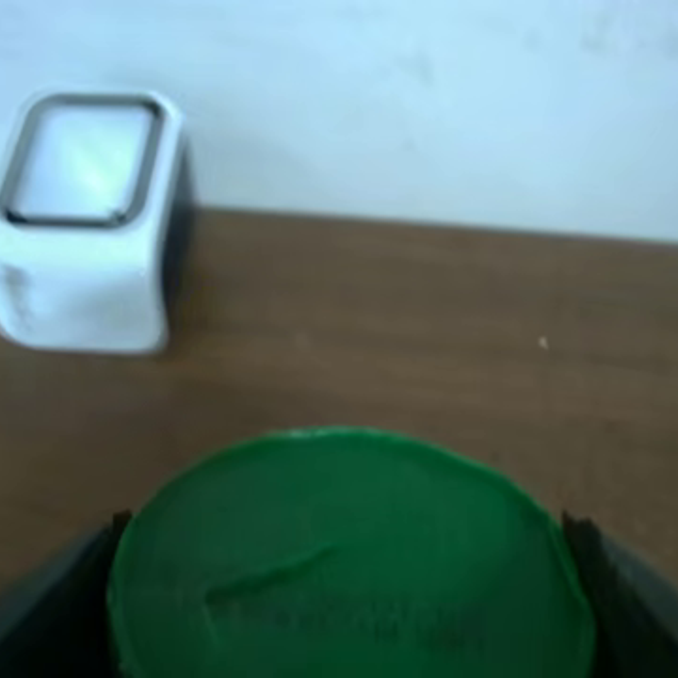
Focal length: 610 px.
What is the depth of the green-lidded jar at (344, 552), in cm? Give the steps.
Physical span: about 6.0 cm
Edges: (117, 552), (567, 552)
Apparent span = 567 - 117 = 450 px
Distance = focal length * physical span / apparent span = 610 * 6.0 / 450 = 8.1 cm
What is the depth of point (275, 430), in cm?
28.6
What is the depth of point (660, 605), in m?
0.07
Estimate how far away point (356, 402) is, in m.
0.30
